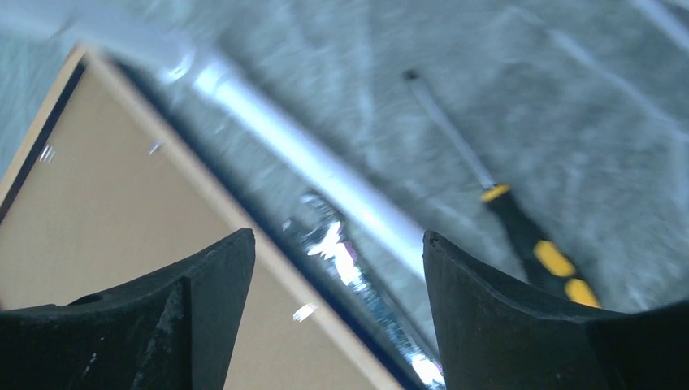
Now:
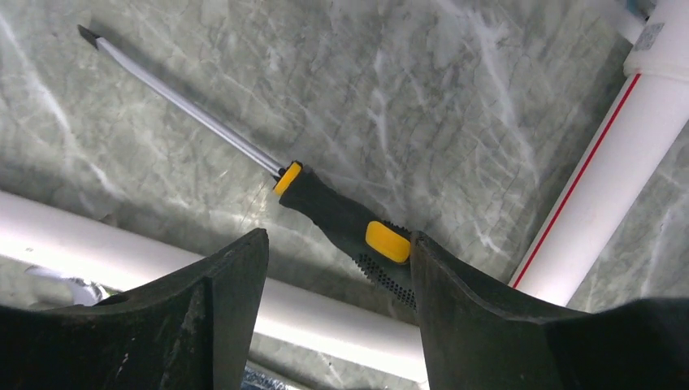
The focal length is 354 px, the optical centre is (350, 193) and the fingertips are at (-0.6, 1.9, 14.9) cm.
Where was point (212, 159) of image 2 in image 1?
[444, 164]
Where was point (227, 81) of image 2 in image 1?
[477, 120]
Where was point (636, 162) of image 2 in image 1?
out of view
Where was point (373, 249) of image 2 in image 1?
[537, 259]
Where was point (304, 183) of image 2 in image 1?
[503, 200]
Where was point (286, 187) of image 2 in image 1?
[492, 198]
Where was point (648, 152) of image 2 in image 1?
out of view
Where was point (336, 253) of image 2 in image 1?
[507, 257]
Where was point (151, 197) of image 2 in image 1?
[396, 175]
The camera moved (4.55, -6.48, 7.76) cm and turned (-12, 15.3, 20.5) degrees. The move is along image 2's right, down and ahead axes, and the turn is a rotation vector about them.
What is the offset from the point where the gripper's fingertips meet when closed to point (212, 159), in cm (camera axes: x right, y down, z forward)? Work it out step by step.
In image 1: (444, 164)
Lens distortion: small
Without the rotation = (444, 164) rotated by (12, -15.3, -20.5) degrees = (321, 75)
Shift in x = 321 - 212 = 109 px
Pixels from centre = 321 - 350 = -29 px
Depth = (focal length * move right - pixels from centre * move ahead) / shift = (354 * 4.55 - (-29) * 7.76) / 109 = (1610.7 - (-225.04)) / 109 = 1835.74 / 109 = 16.8 cm
Right of the camera = (x - centre x) * depth / focal length = (212 - 350) * 16.8 / 354 = -6.5 cm
Down from the camera = (y - centre y) * depth / focal length = (159 - 193) * 16.8 / 354 = -1.6 cm
From the fingertips = (right, down, depth) - fingertips = (-6.5, -1.6, 16.8) - (-0.6, 1.9, 14.9) = (-5.9, -3.5, 1.9) cm
Would the fingertips close on that exact spot? no
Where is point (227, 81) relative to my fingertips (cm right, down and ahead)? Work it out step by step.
In image 1: (477, 120)
Lens distortion: small
Without the rotation = (477, 120) rotated by (12, -15.3, -20.5) degrees = (337, 19)
Shift in x = 337 - 227 = 110 px
Pixels from centre = 337 - 350 = -13 px
Depth = (focal length * move right - pixels from centre * move ahead) / shift = (354 * 4.55 - (-13) * 7.76) / 110 = (1610.7 - (-100.88)) / 110 = 1711.58 / 110 = 15.6 cm
Right of the camera = (x - centre x) * depth / focal length = (227 - 350) * 15.6 / 354 = -5.4 cm
Down from the camera = (y - centre y) * depth / focal length = (81 - 193) * 15.6 / 354 = -4.9 cm
From the fingertips = (right, down, depth) - fingertips = (-5.4, -4.9, 15.6) - (-0.6, 1.9, 14.9) = (-4.8, -6.8, 0.7) cm
Would the fingertips close on that exact spot? no
